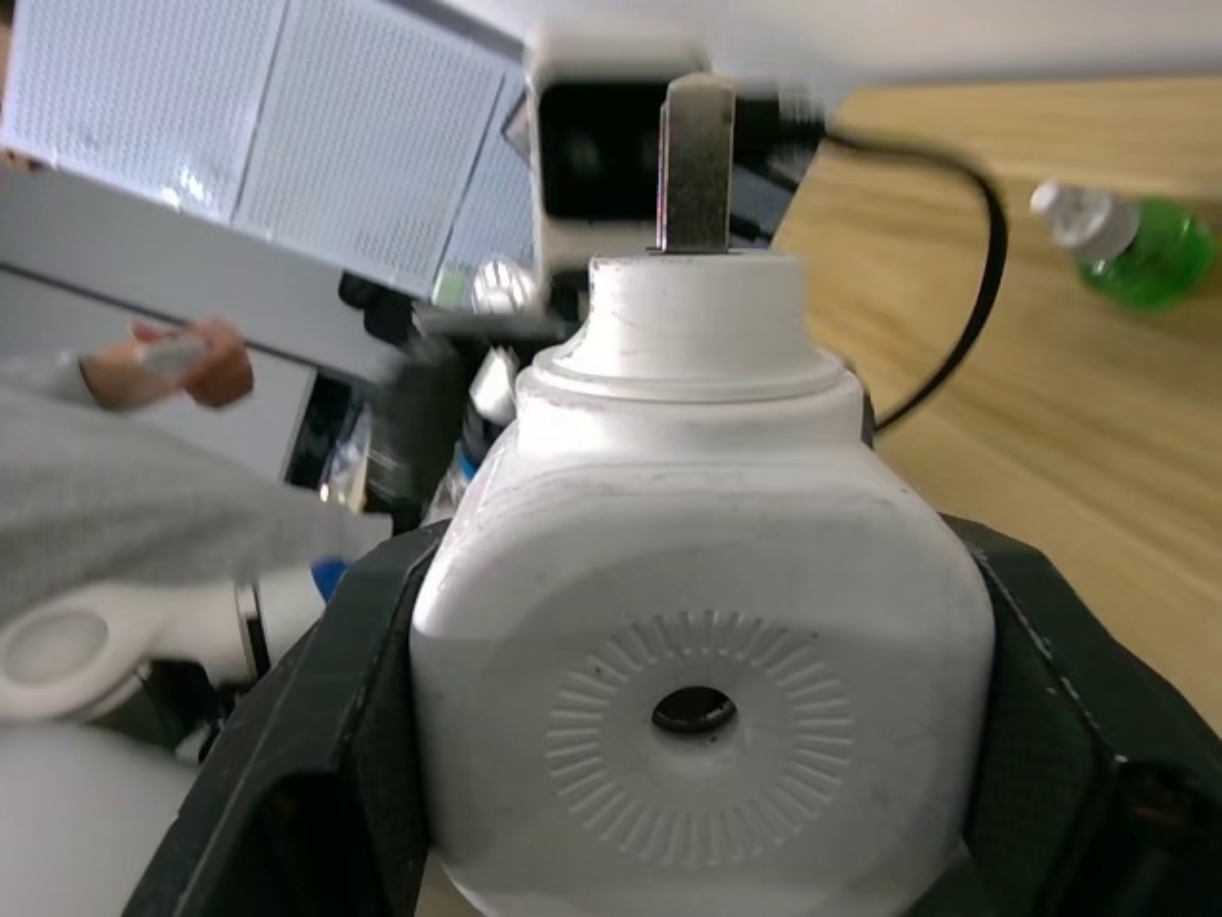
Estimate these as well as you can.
**Question:** the white cap at x=1093, y=220 broader than 0.08 metres
**Answer:** no

**Question:** Depth reading at the bottle at x=1142, y=253, in metres? Leave out the unit.
**Answer:** 0.306

